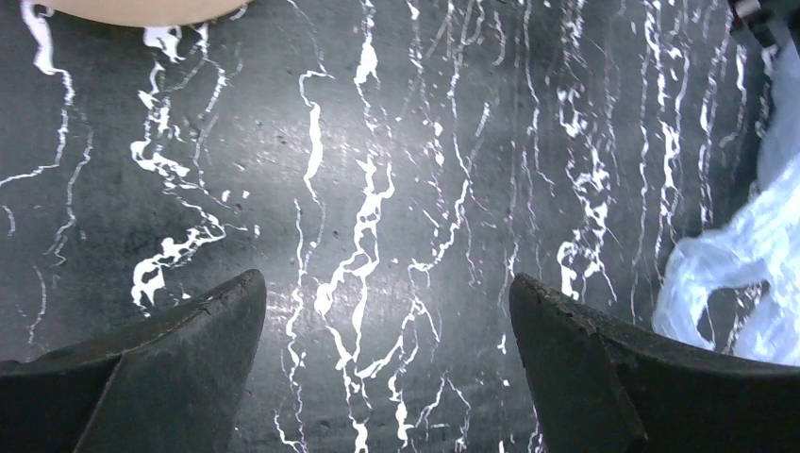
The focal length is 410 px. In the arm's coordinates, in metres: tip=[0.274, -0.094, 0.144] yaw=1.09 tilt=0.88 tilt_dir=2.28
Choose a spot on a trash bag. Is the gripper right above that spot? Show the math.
Trash bag: pixel (745, 254)
Where the gripper would land: (307, 242)
Gap right in the image: about 0.399 m
Gap up in the image: about -0.023 m
Image right, in the arm's axes = (cos(yaw), sin(yaw)) = (cos(1.09), sin(1.09)) = (0.462, 0.887)
Image up, in the arm's axes = (-sin(yaw), cos(yaw)) = (-0.887, 0.462)
Move = gap right * image right + gap up * image up = 0.399 * (0.462, 0.887) + (-0.023) * (-0.887, 0.462) = (0.205, 0.343) m
Target = tip + move = (0.274, -0.094) + (0.205, 0.343) = (0.479, 0.249) m
Distance to move = sqrt(0.205^2 + 0.343^2) = 0.400 m
Lined up (within 0.02 m)? 0.400 >= 0.02, so no
